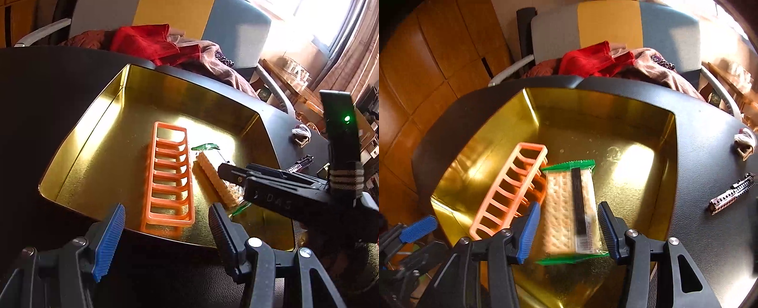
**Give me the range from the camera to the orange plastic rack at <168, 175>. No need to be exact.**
about 21 centimeters

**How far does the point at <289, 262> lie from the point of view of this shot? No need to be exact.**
about 7 centimeters

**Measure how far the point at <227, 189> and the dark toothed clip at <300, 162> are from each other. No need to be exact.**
about 27 centimeters

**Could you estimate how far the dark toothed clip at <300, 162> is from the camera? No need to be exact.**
about 38 centimeters

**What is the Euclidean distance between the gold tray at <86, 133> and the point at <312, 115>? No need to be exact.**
about 162 centimeters

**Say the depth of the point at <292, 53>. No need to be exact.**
about 118 centimeters

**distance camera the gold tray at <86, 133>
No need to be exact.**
about 21 centimeters

